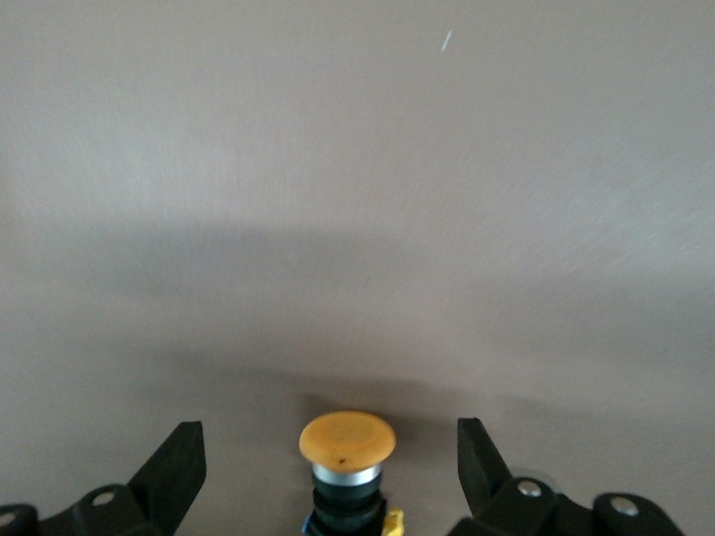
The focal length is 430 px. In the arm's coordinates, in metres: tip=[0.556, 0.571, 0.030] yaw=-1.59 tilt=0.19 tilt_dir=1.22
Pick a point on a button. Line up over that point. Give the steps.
Button: pixel (348, 460)
Spot straight below the gripper: (342, 408)
Offset right in the image ≈ 0.006 m
Offset up in the image ≈ -0.012 m
Image right, in the arm's axes = (cos(yaw), sin(yaw)) = (cos(-1.59), sin(-1.59)) = (-0.019, -1.000)
Image up, in the arm's axes = (-sin(yaw), cos(yaw)) = (1.000, -0.019)
Move = offset right × image right + offset up × image up = 0.006 × (-0.019, -1.000) + (-0.012) × (1.000, -0.019) = (-0.012, -0.006) m
Goal = tip + move = (0.556, 0.571) + (-0.012, -0.006) = (0.544, 0.565) m
Length of the move = √((-0.012)² + (-0.006)²) = 0.013 m
Lined up to begin with (within 0.02 m)? 0.013 < 0.02, so yes
